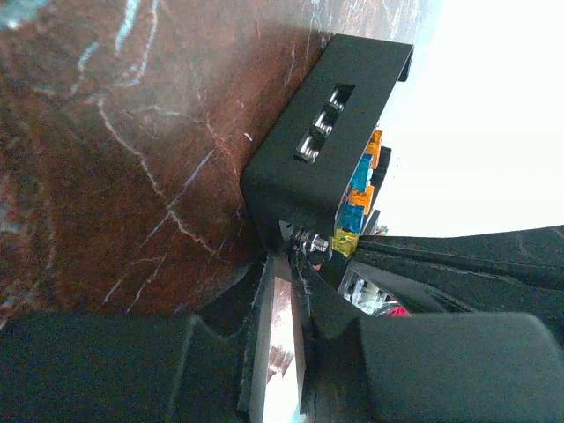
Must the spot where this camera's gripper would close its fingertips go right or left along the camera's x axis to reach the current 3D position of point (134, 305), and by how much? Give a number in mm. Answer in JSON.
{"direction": "left", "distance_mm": 29}

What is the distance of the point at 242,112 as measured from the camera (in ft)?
0.319

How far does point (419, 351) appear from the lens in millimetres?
32

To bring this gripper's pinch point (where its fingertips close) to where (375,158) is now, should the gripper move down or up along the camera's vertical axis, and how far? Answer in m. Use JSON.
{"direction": "up", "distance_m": 0.040}

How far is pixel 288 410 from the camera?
1.166 ft

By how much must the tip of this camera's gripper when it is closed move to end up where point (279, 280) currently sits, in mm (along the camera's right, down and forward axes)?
(4, 19, 37)

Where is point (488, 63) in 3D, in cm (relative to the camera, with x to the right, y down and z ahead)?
(34.8, -25.2, 57.8)

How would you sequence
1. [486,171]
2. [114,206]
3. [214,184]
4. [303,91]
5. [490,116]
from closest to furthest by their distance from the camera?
[114,206]
[214,184]
[303,91]
[490,116]
[486,171]

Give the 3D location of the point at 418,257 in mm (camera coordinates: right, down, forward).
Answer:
(53, 18, 134)

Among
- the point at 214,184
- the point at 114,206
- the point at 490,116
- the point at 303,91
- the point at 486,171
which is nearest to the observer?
the point at 114,206

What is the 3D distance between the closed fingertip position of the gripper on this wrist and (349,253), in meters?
0.035

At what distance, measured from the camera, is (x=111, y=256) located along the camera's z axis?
0.227 feet

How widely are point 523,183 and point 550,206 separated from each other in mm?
66

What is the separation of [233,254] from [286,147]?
42 mm

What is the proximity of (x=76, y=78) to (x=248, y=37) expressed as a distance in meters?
0.050

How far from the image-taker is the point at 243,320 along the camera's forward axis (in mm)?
75

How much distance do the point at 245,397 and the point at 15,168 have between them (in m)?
0.056

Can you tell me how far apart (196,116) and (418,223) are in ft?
2.588

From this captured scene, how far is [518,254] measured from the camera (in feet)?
0.374

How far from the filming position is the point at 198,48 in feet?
0.238

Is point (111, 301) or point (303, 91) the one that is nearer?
point (111, 301)

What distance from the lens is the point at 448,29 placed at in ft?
1.874

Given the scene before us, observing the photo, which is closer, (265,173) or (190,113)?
(190,113)

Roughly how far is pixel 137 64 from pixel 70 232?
3.1cm

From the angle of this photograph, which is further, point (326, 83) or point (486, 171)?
point (486, 171)

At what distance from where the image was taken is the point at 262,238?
0.444 feet

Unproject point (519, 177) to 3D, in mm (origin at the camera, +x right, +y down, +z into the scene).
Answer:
(447, -66, 646)
